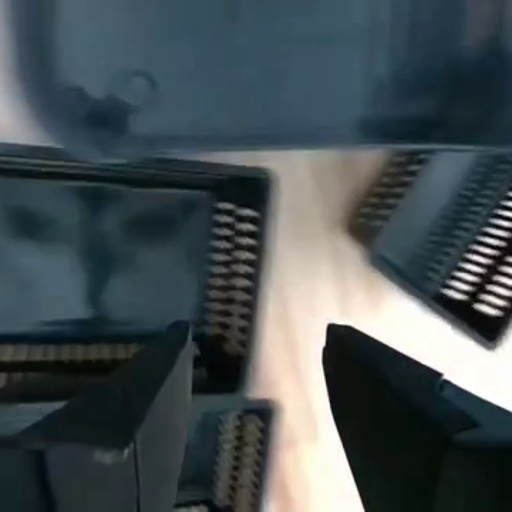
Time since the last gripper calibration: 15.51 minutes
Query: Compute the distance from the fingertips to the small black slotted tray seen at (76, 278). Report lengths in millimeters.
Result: 160
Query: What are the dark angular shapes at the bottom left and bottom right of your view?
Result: My gripper's fingers
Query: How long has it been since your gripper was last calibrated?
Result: It has been 15.51 minutes since my gripper was last calibrated.
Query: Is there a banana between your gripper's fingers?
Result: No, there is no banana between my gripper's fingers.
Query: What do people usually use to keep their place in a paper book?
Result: A bookmark
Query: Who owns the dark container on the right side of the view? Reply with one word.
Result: Unknown
